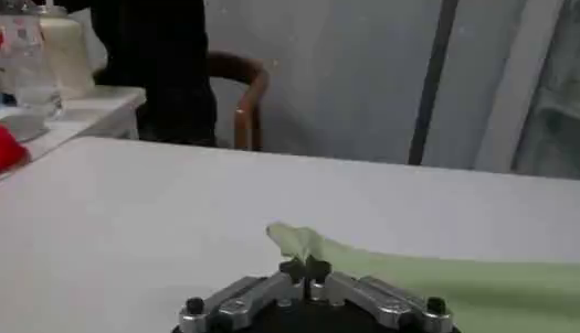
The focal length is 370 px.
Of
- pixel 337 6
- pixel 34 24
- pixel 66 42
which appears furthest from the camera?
pixel 337 6

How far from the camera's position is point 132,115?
29.96 inches

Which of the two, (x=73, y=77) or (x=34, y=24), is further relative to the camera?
(x=73, y=77)

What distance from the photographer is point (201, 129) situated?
0.940 metres

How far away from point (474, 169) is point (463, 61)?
0.533 meters

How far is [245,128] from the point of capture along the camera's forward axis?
100.0 centimetres

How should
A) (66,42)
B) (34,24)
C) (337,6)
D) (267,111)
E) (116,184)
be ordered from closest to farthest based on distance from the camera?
(116,184), (34,24), (66,42), (337,6), (267,111)

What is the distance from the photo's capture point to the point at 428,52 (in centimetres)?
162.7

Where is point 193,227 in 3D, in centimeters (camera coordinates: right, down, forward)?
(-9.4, 6.0, 35.2)

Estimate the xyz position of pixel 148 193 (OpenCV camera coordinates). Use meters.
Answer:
(-0.158, 0.030, 0.403)

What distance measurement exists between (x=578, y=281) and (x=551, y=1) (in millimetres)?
1450

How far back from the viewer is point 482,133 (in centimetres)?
174.5

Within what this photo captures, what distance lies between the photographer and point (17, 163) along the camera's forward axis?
44.4cm

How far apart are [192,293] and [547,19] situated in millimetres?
1607

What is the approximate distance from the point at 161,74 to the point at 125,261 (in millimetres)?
646

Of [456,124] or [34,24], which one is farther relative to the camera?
[456,124]

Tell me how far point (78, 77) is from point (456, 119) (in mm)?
1576

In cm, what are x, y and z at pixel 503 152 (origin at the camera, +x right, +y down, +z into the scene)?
(90.3, -5.8, 156.0)

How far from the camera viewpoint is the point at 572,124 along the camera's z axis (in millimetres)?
1155

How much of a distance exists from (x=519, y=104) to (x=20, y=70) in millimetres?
1618

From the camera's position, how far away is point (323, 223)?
37.4 cm

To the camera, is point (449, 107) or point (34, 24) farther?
point (449, 107)

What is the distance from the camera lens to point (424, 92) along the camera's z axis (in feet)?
5.546
